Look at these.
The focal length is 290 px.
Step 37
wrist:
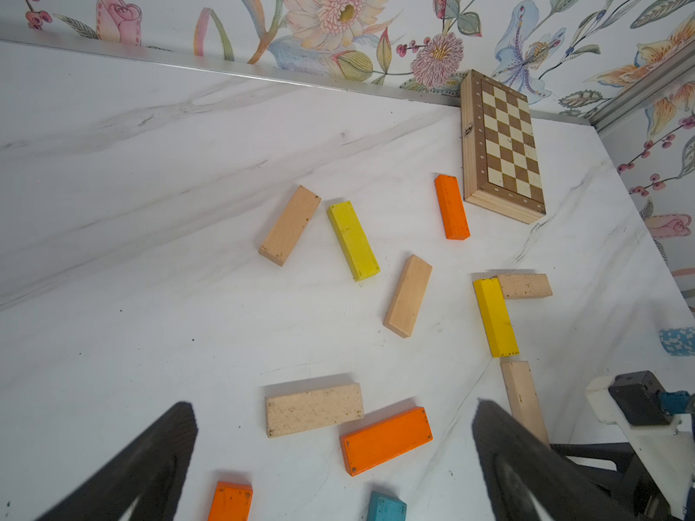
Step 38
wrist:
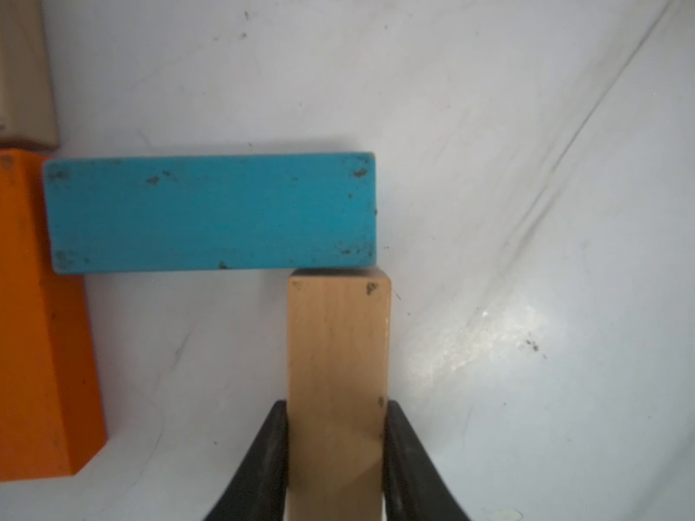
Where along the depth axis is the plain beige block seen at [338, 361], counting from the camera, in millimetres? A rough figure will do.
78mm

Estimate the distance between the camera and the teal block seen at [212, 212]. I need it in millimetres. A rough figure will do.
76mm

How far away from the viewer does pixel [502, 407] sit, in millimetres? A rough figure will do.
103mm

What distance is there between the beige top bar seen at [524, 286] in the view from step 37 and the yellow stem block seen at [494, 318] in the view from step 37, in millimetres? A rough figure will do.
72mm

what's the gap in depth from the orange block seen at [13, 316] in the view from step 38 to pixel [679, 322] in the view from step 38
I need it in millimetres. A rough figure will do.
25mm

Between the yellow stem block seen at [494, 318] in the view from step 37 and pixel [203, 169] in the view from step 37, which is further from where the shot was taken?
the yellow stem block seen at [494, 318] in the view from step 37

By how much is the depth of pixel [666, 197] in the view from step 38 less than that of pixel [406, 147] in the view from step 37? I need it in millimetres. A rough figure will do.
337mm

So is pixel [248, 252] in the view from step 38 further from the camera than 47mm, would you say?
yes

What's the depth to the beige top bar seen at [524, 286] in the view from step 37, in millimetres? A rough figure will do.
399mm

